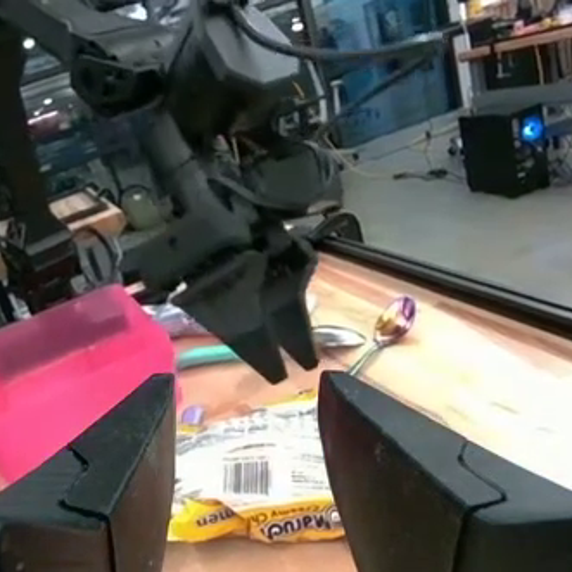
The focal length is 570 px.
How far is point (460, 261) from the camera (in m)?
2.76
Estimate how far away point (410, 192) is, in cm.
407.7
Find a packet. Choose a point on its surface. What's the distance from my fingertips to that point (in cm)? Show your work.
Where the fingertips would meet: at (258, 404), depth ≈ 10.9 cm
Packet: at (251, 493), depth ≈ 32.1 cm
Forward = object depth - fingertip depth = 32.1 - 10.9 = 21.2 cm
Right of the fingertips ≈ 1.7 cm
Down from the fingertips ≈ 8.7 cm
Straight-line distance = sqrt(forward^2 + right^2 + down^2) = sqrt(21.2^2 + 1.7^2 + 8.7^2) = 23.0 cm
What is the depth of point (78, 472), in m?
0.07
